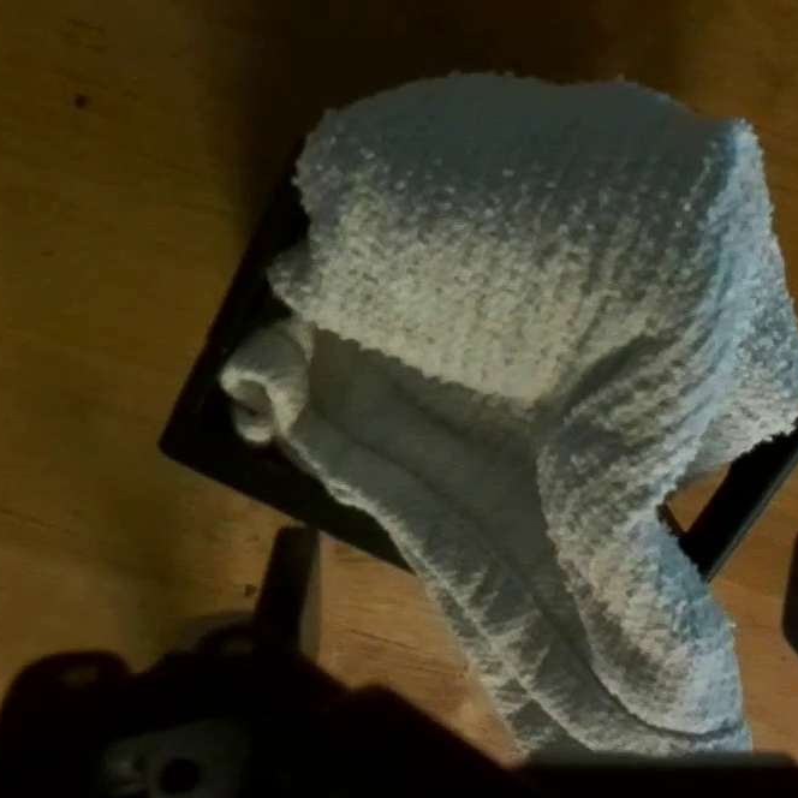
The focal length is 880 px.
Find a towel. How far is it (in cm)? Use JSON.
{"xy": [534, 358], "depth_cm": 18.1}
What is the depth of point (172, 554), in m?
0.367
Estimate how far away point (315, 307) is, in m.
0.192
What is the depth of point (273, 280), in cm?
19.8
